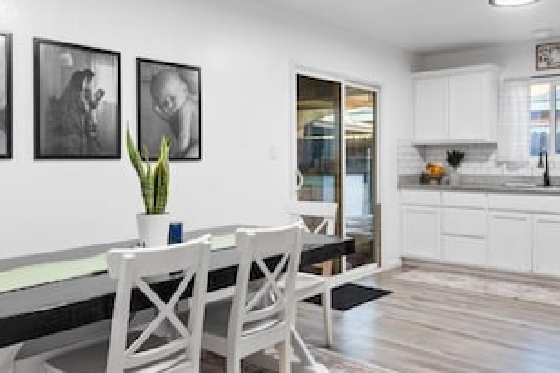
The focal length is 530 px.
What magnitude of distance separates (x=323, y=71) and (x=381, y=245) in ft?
6.48

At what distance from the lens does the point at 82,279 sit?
82.2 inches

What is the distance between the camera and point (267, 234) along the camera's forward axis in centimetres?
224

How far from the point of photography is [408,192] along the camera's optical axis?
571 centimetres

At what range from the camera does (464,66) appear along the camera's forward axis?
5.75 metres

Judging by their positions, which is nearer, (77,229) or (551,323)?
(77,229)

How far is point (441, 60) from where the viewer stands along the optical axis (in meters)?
5.99

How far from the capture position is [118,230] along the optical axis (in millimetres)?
3211

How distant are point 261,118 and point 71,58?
1.54 m

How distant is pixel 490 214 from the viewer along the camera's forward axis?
515 cm

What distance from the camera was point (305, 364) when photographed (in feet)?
9.62

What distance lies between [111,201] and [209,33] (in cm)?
135

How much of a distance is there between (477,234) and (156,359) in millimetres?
4062

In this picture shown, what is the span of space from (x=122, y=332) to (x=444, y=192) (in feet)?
14.2

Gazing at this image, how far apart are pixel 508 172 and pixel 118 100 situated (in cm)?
418

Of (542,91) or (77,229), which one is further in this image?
(542,91)

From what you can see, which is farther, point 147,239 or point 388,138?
point 388,138

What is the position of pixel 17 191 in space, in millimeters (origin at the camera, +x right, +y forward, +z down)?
(-1320, 2766, 14)

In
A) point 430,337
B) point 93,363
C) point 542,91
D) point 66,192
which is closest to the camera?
point 93,363

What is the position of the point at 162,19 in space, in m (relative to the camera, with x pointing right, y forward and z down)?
(-0.74, 3.36, -1.07)

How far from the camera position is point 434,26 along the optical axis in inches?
187

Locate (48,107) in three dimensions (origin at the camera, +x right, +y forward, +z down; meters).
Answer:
(-1.21, 2.85, -0.42)

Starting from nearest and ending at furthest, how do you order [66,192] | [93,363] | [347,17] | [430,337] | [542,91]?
[93,363], [66,192], [430,337], [347,17], [542,91]
